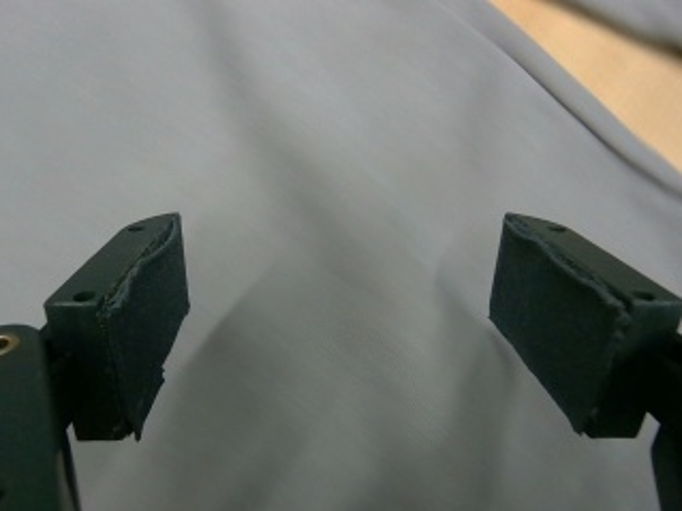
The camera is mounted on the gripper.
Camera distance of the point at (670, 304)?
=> I'd estimate 74 millimetres.
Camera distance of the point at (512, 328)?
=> I'd estimate 104 millimetres.
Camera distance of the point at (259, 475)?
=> I'd estimate 132 millimetres.
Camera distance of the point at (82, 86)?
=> I'd estimate 157 millimetres.
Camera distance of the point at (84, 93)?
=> I'd estimate 157 millimetres.
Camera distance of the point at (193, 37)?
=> I'd estimate 164 millimetres.
